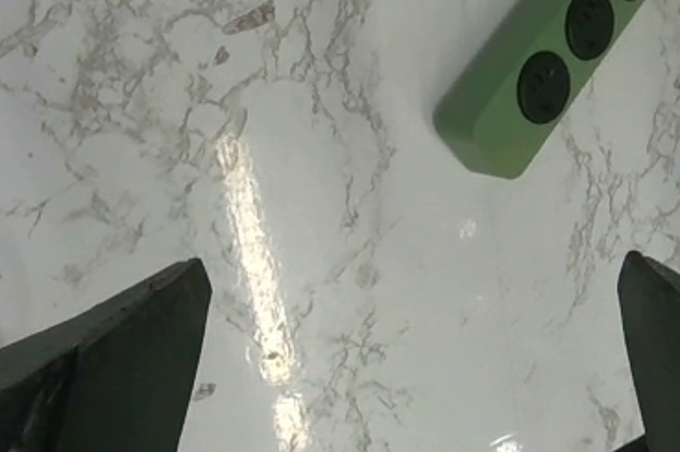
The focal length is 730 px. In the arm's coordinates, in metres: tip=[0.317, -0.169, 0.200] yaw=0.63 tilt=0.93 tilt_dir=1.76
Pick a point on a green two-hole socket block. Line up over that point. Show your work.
Green two-hole socket block: at (509, 100)
Spot straight below the gripper: (197, 206)
Offset right in the image ≈ 0.147 m
Offset up in the image ≈ 0.047 m
Image right, in the arm's axes = (cos(yaw), sin(yaw)) = (cos(0.63), sin(0.63)) = (0.808, 0.589)
Image up, in the arm's axes = (-sin(yaw), cos(yaw)) = (-0.589, 0.808)
Move = offset right · image right + offset up · image up = 0.147 · (0.808, 0.589) + 0.047 · (-0.589, 0.808) = (0.091, 0.125) m
Target = tip + move = (0.317, -0.169) + (0.091, 0.125) = (0.408, -0.044) m
Length of the move = √(0.091² + 0.125²) = 0.155 m
Lined up before moving (within 0.02 m)? 0.155 ≥ 0.02, so no
